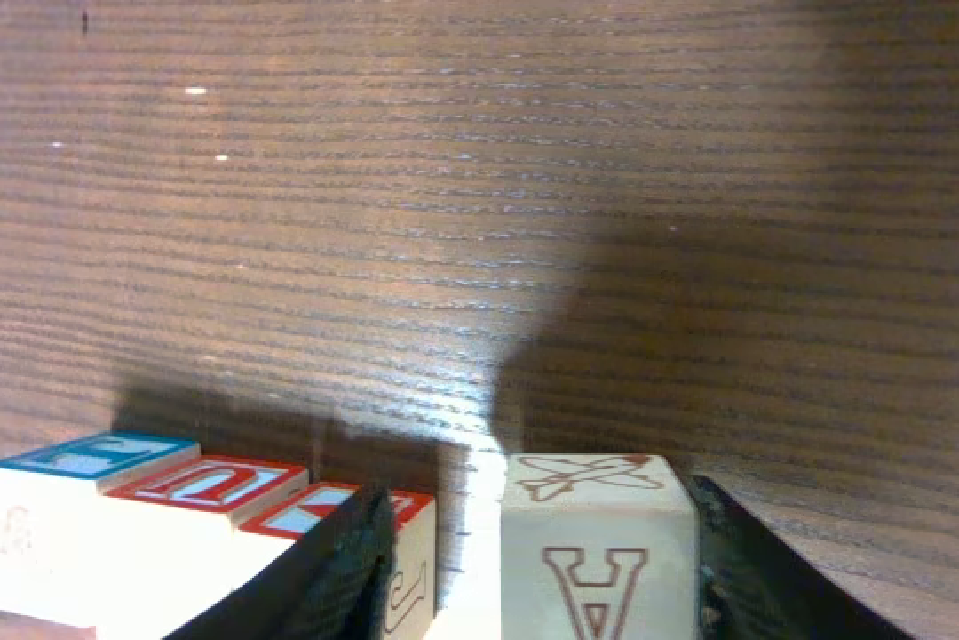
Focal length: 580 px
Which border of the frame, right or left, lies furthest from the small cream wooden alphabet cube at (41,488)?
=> Right.
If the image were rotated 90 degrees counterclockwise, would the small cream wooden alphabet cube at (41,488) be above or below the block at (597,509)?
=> Below.
